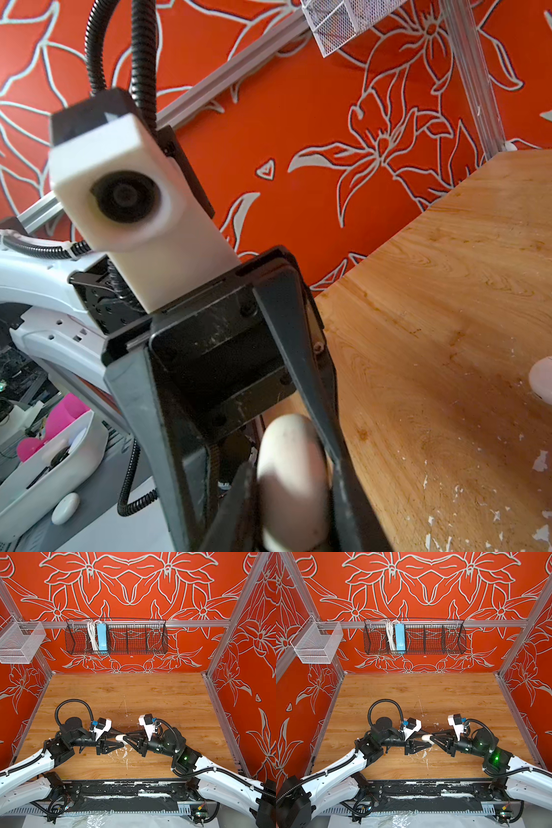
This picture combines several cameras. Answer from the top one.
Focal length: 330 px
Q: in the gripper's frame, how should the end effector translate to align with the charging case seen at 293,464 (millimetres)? 1 millimetre left / 16 millimetres up
